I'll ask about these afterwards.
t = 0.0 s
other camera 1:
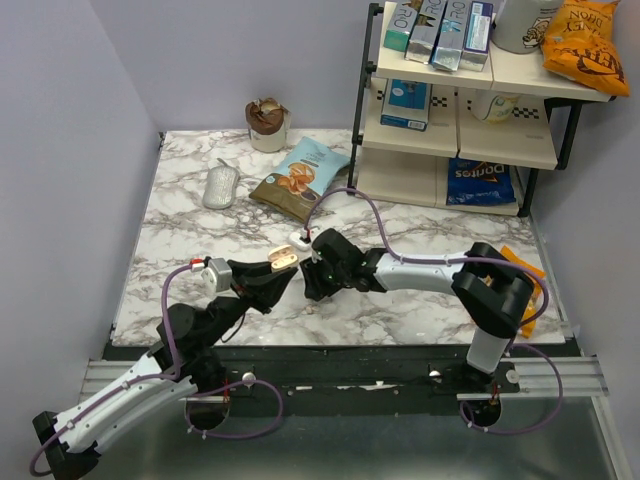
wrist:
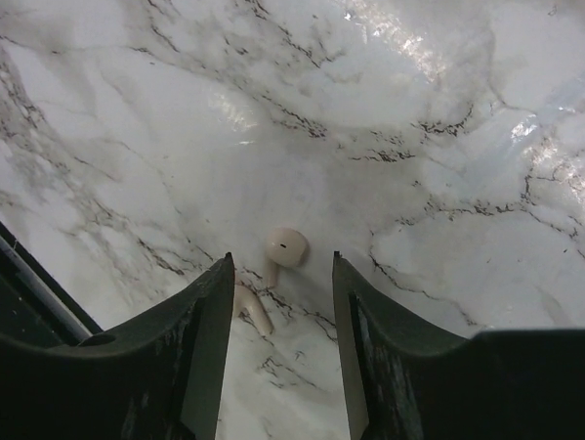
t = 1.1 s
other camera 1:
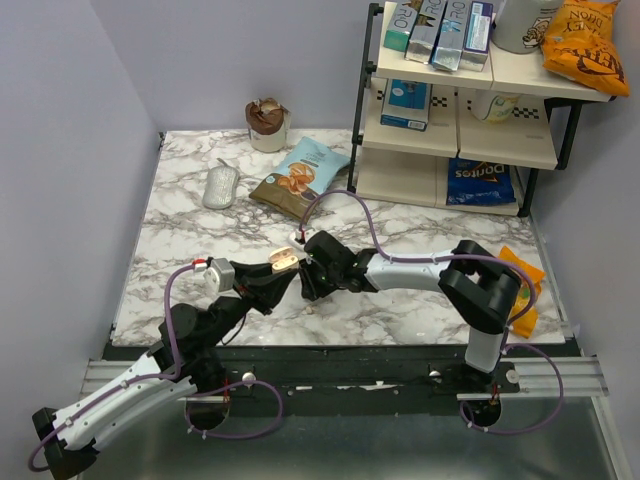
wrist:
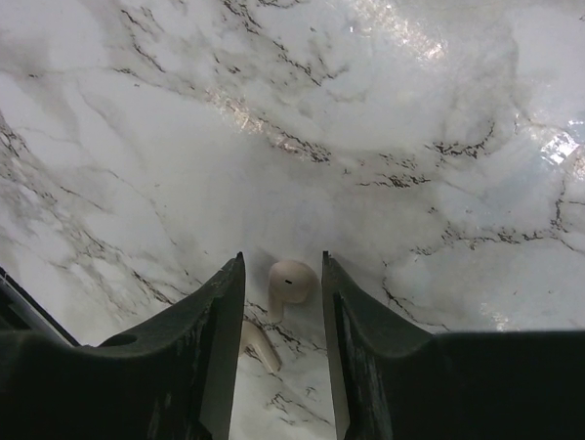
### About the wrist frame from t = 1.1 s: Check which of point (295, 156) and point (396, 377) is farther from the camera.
Point (295, 156).

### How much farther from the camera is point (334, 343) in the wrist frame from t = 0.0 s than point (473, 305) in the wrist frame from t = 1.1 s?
3.9 centimetres.

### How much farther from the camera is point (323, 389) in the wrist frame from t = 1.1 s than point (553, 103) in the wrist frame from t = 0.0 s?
4.2 centimetres.

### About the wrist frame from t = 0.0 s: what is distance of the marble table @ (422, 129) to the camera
14.3 centimetres.

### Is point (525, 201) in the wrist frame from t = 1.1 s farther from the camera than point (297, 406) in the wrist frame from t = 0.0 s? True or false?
False.

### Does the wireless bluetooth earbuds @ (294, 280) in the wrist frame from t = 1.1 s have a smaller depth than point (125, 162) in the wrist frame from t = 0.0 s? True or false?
True.

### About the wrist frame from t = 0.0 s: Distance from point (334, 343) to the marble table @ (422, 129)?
10.1 centimetres.

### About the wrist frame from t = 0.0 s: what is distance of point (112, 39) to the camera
17.8 centimetres.

